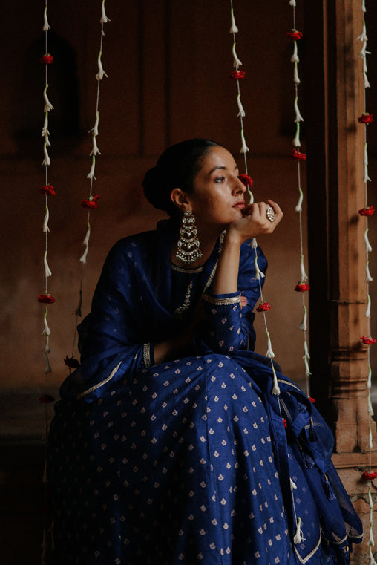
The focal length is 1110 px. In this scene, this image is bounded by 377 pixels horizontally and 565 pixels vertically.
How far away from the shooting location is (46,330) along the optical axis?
455 cm

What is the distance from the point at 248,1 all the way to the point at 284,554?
480cm

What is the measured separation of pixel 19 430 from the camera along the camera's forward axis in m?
5.52

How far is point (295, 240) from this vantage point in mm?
7888

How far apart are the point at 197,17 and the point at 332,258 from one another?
11.1 feet

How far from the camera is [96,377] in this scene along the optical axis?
4.03 m

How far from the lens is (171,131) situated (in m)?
7.68

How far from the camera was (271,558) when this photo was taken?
12.6 ft

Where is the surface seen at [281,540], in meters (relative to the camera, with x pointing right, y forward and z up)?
(0.32, 3.89, -0.88)

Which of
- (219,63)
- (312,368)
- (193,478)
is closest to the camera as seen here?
(193,478)

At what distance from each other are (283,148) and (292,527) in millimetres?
4218

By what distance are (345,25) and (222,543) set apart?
7.45ft

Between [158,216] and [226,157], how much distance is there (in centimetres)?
358

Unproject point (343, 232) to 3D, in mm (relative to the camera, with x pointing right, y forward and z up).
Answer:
(671, 4770, 214)

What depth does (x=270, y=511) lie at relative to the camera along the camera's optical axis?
3.87 m

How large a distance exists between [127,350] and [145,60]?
3962 mm

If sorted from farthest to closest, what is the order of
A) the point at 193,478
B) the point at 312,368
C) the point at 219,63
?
1. the point at 219,63
2. the point at 312,368
3. the point at 193,478

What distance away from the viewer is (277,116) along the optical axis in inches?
307

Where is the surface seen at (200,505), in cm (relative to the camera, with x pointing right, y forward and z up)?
(4, 375, -73)

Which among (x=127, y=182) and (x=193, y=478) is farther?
(x=127, y=182)

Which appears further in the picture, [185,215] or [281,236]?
[281,236]

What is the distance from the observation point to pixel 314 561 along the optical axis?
160 inches

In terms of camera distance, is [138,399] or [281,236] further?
[281,236]
